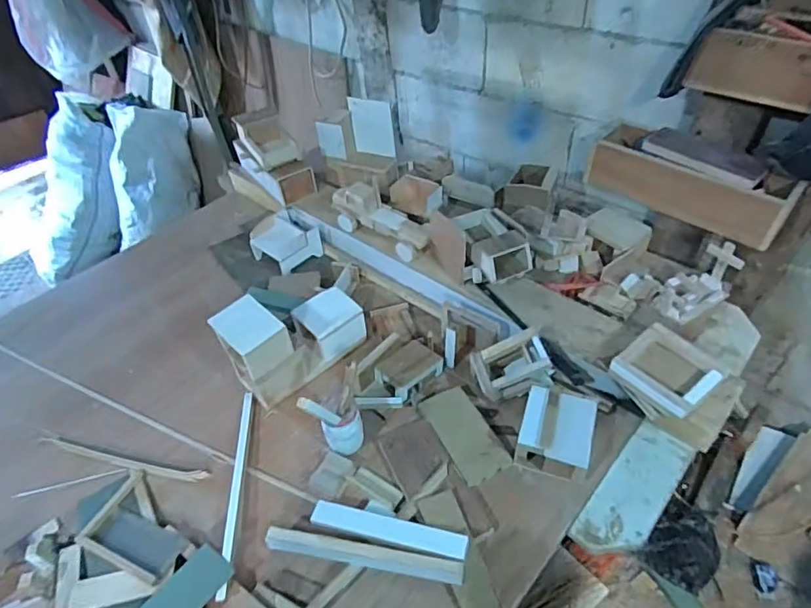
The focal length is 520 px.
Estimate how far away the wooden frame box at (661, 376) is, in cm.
81.7
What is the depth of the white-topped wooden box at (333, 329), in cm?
101.6
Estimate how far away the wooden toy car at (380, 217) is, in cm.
114.5
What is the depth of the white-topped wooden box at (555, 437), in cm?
81.8
